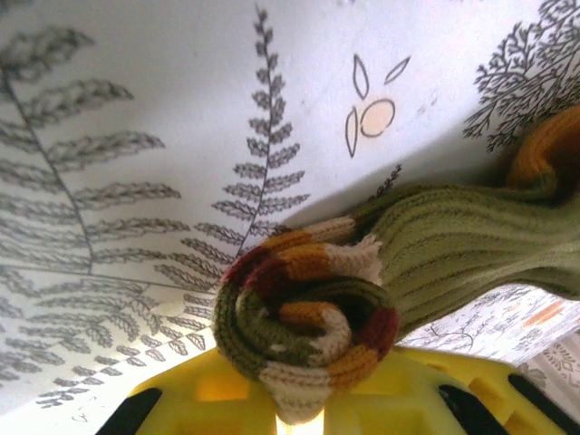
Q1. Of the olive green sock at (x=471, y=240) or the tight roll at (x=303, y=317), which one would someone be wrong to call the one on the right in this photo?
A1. the tight roll

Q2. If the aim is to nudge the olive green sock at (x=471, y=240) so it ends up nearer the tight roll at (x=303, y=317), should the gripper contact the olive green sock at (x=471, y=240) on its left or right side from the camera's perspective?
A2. right

